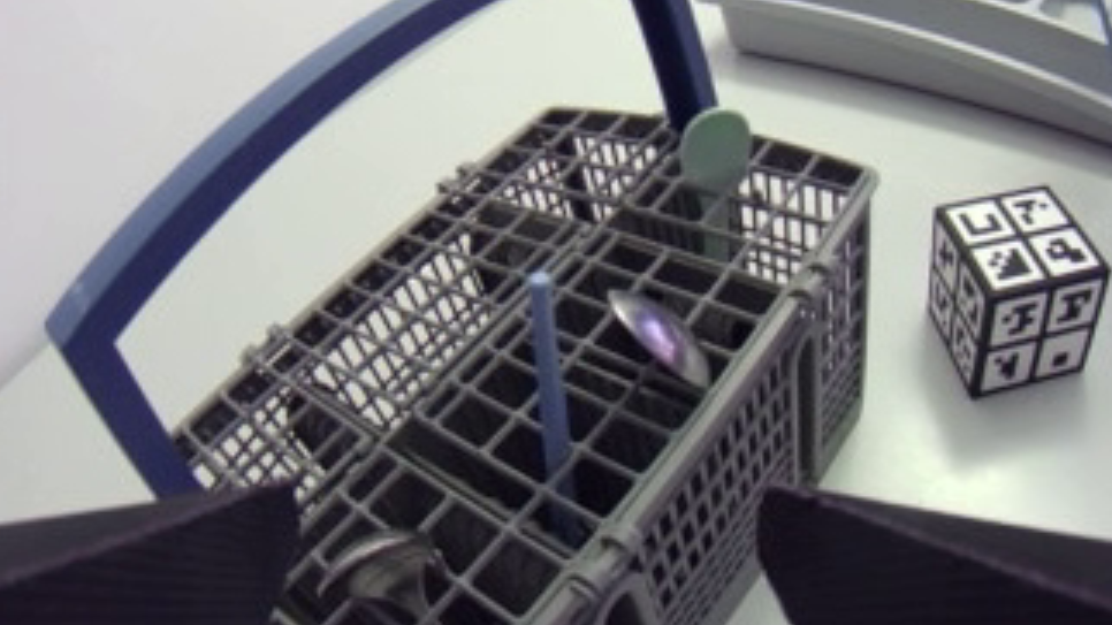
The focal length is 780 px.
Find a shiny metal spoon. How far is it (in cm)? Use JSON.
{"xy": [654, 326], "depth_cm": 18.1}
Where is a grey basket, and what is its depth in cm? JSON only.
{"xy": [564, 599], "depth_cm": 16.1}
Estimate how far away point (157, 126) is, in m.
0.593
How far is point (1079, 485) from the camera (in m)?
0.250
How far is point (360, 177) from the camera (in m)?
0.587
